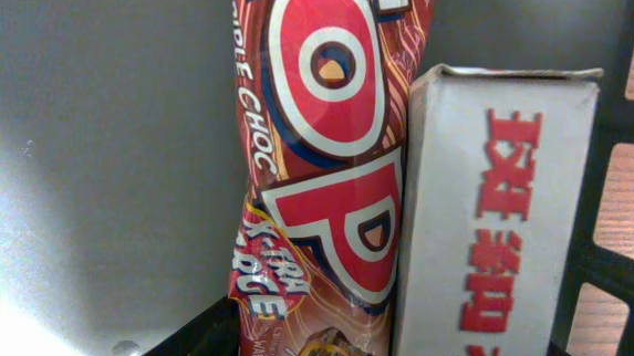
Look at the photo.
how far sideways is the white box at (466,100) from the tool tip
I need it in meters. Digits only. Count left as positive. -0.017
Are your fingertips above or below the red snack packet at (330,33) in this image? below
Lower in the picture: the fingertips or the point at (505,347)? the point at (505,347)
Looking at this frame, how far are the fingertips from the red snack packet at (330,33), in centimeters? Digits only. 6.8
